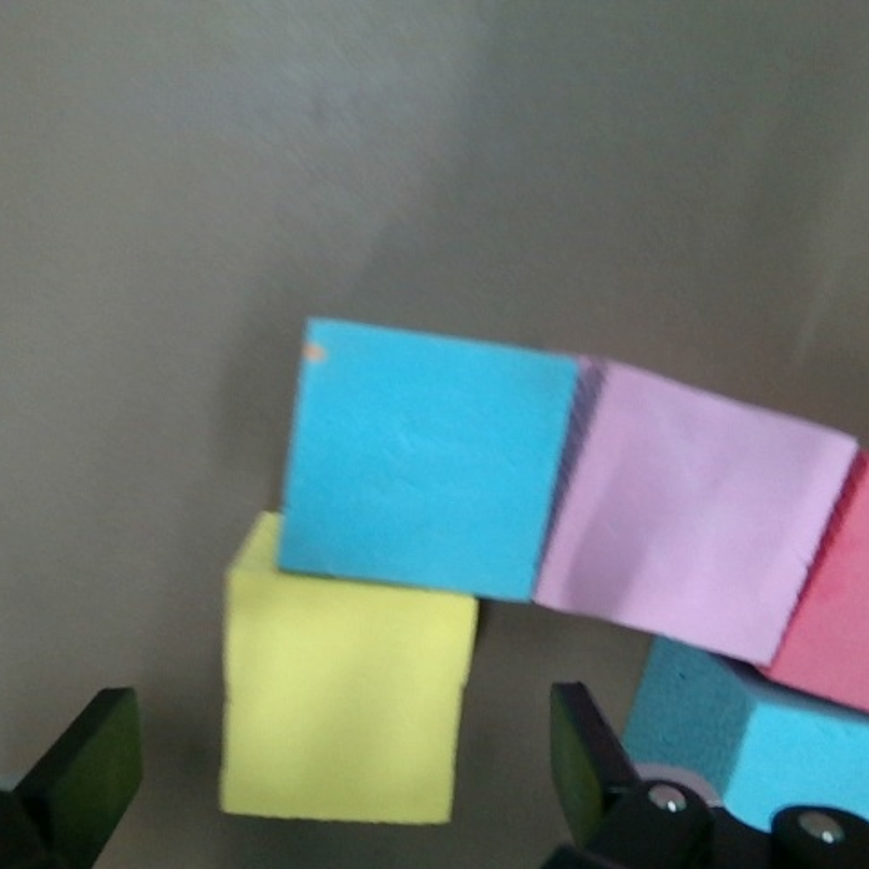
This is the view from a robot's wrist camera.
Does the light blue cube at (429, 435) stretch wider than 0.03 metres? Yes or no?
Yes.
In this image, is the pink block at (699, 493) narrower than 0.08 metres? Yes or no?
Yes.
